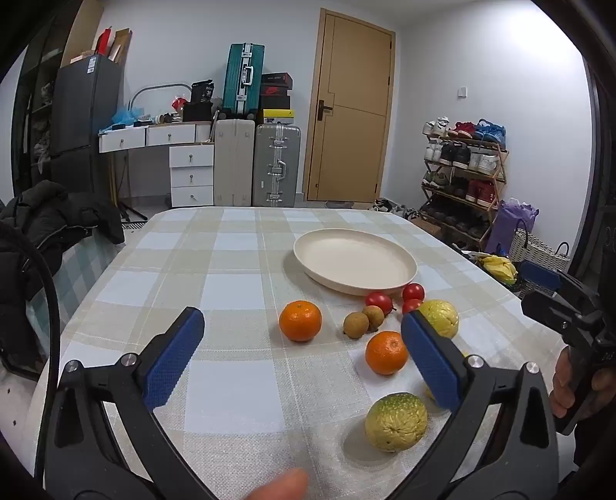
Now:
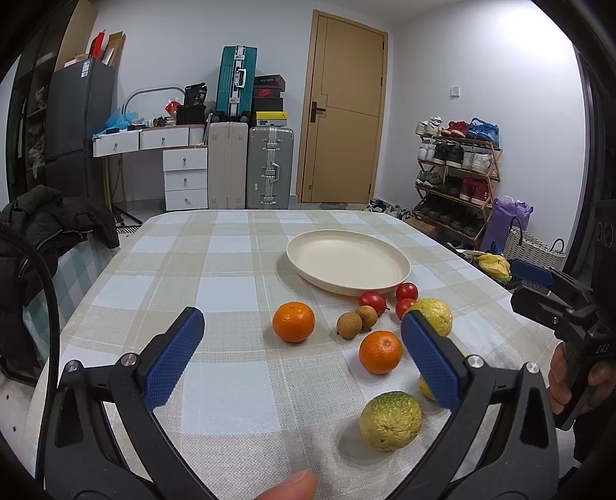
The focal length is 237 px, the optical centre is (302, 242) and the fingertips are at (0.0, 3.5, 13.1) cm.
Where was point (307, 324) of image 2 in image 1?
[314, 323]
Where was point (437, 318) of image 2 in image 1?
[444, 319]
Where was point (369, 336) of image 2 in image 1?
[376, 336]
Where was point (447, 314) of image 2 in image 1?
[453, 315]
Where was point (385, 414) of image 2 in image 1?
[392, 416]
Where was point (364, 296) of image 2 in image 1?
[370, 296]
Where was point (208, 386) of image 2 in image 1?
[213, 385]
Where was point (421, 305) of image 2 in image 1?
[428, 307]
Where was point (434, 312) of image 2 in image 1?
[441, 314]
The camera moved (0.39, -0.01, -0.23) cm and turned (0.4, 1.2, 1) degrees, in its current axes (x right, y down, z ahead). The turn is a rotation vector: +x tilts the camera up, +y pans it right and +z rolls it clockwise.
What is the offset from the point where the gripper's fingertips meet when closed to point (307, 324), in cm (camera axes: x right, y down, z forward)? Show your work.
In image 1: (314, 323)
Lens distortion: small
Corrected for the turn = (314, 323) rotated by (-0.4, -1.2, -1) degrees = (310, 325)
Disparity in x = 310 − 307 = 3 px, too small to triangulate
Depth by eye ≈ 25.6 cm
Right of the camera ≈ 0.6 cm
Down from the camera ≈ 9.2 cm
From the fingertips = (right, down, depth) − fingertips = (0.6, 9.2, 25.6) − (0.0, 3.5, 13.1) = (0.6, 5.7, 12.5) cm
Between the fingers? no
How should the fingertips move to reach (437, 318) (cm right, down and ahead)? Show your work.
In image 1: (444, 319)
Lens distortion: too large to triangulate
Depth by eye ≈ 23.5 cm
Right of the camera ≈ 15.8 cm
Down from the camera ≈ 8.9 cm
From the fingertips = (right, down, depth) − fingertips = (15.8, 8.9, 23.5) − (0.0, 3.5, 13.1) = (15.8, 5.4, 10.4) cm
Between the fingers? no
